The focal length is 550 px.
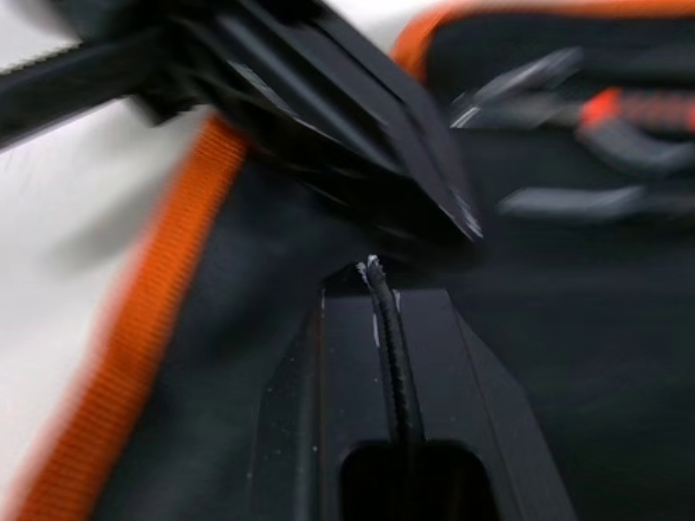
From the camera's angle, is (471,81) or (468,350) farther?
(471,81)

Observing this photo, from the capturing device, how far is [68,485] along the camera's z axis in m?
0.096

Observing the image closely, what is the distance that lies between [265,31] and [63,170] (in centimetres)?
8.9

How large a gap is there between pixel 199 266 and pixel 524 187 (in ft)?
0.262

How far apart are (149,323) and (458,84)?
0.106 meters

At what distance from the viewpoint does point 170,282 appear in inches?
4.46

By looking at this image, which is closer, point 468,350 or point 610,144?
point 468,350

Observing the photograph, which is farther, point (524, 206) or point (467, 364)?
point (524, 206)

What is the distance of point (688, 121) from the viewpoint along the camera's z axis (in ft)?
0.449

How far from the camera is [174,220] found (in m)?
0.125

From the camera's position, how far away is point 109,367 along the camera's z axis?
9.8 centimetres

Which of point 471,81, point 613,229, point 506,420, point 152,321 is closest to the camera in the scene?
point 506,420

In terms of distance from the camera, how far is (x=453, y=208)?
110 mm

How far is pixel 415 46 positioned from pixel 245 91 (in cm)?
7.6

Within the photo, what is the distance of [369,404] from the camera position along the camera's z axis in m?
0.063

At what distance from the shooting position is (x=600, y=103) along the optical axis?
14.4 cm

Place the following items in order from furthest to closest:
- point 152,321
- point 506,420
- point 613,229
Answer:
point 613,229, point 152,321, point 506,420

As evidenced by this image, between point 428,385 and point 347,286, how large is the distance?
0.92 inches

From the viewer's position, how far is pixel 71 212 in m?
0.151

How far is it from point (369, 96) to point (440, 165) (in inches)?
0.80

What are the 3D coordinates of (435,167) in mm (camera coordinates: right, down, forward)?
(17, -19, 109)

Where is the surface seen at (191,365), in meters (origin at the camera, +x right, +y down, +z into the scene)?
(-0.032, 0.021, 0.108)

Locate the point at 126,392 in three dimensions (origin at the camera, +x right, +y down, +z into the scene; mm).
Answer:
(-42, 25, 100)
